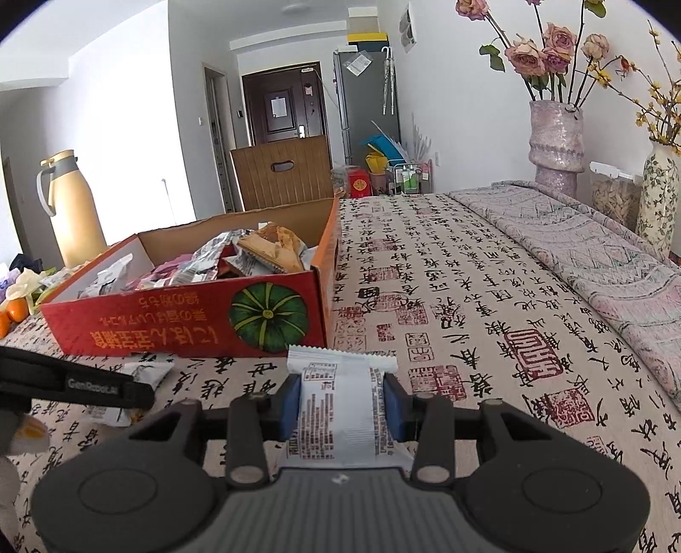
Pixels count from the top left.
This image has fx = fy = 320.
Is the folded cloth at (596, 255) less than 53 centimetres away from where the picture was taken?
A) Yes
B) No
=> A)
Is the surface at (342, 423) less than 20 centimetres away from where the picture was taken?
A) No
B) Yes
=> B)
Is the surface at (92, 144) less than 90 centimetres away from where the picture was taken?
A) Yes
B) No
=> B)
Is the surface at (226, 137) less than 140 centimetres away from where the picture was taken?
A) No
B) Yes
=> A)
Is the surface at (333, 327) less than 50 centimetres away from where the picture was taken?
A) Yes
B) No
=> A)
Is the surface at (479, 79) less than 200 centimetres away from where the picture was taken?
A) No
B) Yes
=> B)
